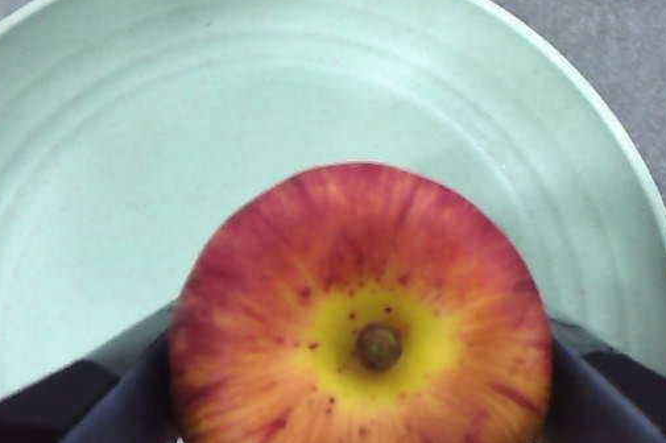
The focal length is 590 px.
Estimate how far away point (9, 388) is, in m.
0.153
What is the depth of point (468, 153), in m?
0.174
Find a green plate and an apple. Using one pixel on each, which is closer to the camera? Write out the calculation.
Green plate: pixel (183, 75), depth ≈ 18.0 cm
Apple: pixel (360, 318), depth ≈ 9.4 cm
Depths: 9.4 < 18.0
Closer to the camera: apple
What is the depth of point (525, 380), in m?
0.095
